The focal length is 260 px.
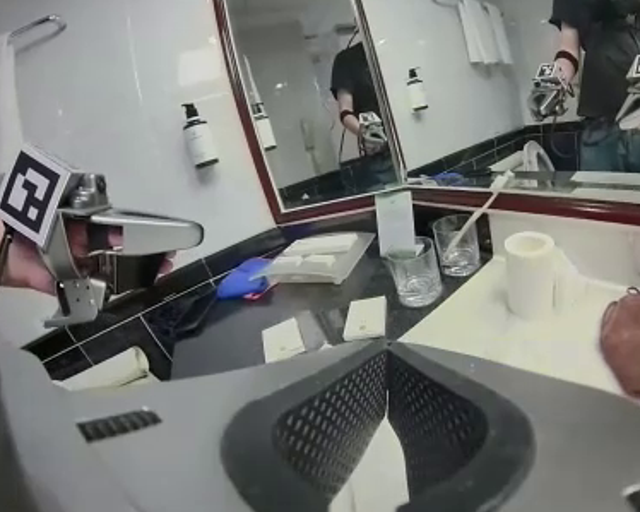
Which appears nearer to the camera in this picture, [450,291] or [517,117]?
[450,291]

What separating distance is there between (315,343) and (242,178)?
50.6 centimetres

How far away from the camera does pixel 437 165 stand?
0.975 metres

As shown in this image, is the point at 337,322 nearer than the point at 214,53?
Yes

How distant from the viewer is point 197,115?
600 millimetres

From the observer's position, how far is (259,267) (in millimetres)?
711

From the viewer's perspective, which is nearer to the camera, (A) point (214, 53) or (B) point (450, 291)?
(B) point (450, 291)

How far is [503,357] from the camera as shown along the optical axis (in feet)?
0.829

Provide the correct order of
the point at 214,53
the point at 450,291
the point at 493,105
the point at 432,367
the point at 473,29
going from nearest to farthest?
the point at 432,367 → the point at 450,291 → the point at 214,53 → the point at 473,29 → the point at 493,105

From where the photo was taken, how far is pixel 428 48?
31.70 inches

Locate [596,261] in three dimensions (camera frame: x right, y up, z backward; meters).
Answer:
(0.378, -0.027, -0.233)

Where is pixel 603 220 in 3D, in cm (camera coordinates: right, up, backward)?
(35.7, 3.0, -20.3)

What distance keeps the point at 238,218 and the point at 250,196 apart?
7.1cm

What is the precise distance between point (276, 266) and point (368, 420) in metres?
0.559

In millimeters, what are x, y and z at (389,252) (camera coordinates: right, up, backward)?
(154, 5, -568)

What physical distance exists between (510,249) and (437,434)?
279 mm

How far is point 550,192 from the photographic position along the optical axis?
0.268 metres

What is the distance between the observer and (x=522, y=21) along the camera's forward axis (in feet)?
2.692

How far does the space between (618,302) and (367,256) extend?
506 millimetres

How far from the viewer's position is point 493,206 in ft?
1.184

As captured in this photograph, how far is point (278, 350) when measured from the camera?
418 mm

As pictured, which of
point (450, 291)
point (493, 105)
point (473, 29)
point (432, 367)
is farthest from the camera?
point (493, 105)
